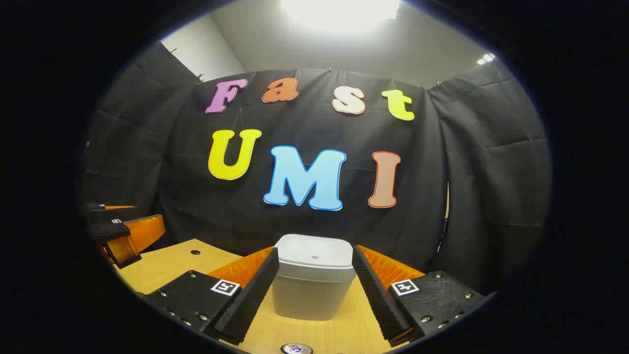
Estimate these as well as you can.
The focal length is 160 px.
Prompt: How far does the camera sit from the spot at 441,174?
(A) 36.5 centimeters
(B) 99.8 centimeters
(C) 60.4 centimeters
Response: C

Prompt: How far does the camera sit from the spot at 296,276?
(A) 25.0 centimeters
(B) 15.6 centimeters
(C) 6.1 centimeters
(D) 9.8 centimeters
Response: A

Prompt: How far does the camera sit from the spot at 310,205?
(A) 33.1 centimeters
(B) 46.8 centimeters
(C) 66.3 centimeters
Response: C

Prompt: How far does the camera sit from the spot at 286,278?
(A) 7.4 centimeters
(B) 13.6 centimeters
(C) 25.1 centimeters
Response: C

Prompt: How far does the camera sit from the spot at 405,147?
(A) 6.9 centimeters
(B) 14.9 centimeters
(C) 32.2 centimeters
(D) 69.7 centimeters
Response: D

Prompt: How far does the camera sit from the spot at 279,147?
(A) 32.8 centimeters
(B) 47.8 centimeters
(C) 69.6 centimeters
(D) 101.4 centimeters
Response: C

